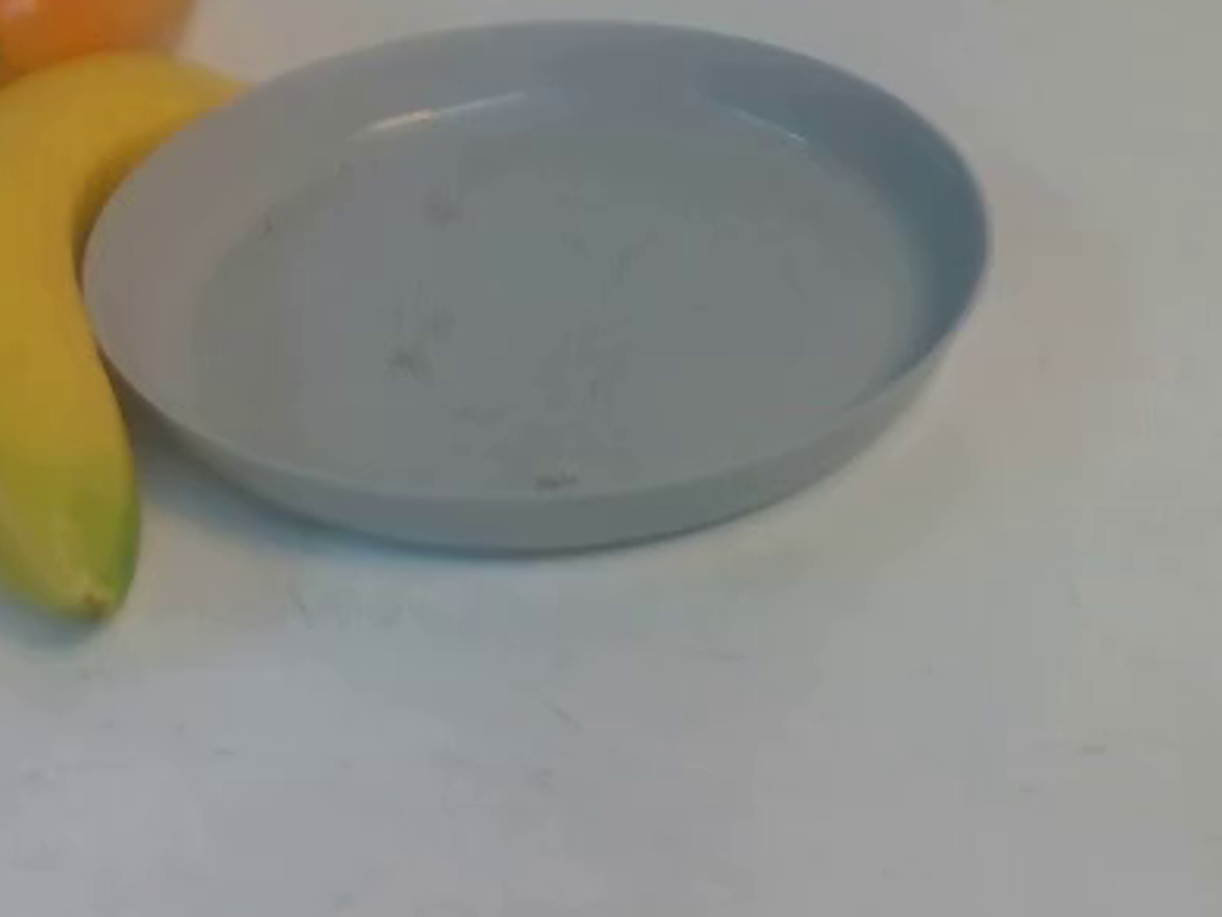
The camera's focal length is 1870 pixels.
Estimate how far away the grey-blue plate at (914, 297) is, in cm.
34.6
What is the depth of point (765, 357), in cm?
35.4
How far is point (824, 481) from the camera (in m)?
0.334
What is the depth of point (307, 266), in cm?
37.6
